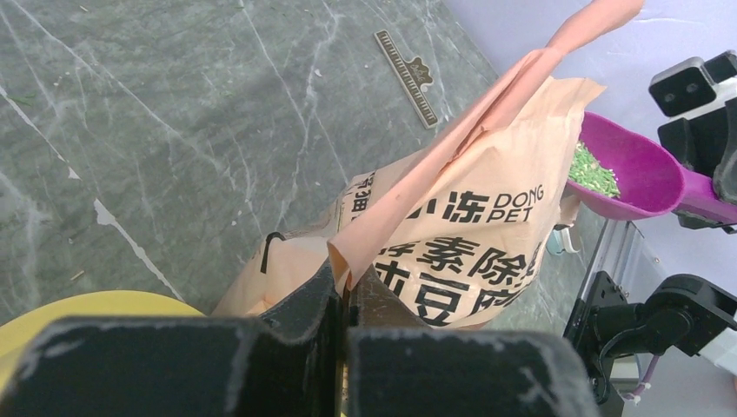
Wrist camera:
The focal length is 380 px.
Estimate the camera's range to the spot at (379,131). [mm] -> 447 millimeters.
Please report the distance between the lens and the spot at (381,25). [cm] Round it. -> 52 centimeters.
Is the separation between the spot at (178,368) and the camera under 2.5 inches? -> Yes.
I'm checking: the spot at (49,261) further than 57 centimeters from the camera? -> No.
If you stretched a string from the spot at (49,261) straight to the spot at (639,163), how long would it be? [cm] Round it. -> 41 centimeters.
